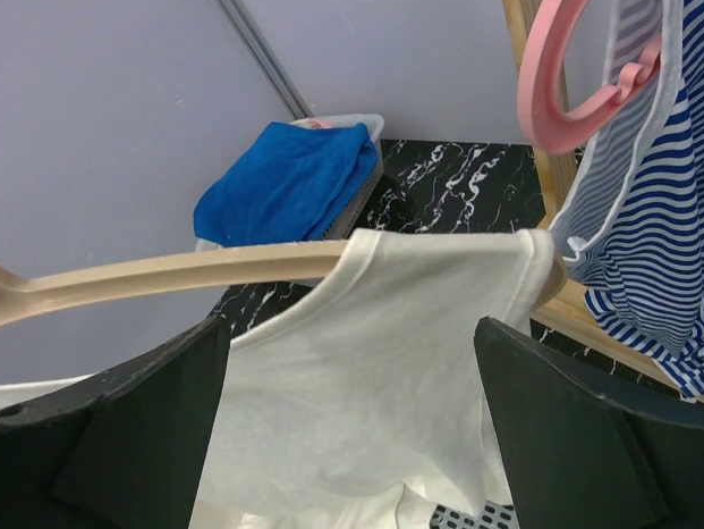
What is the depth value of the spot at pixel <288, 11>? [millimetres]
Roughly 758 mm.
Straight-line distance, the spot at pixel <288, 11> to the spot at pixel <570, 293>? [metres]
Roughly 0.637 m.
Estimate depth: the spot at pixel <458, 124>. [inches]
Roughly 30.4 in.
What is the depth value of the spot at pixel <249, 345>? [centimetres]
Roughly 18.6 cm.
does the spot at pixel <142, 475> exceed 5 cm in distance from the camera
Yep.
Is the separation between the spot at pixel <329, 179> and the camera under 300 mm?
Nope.
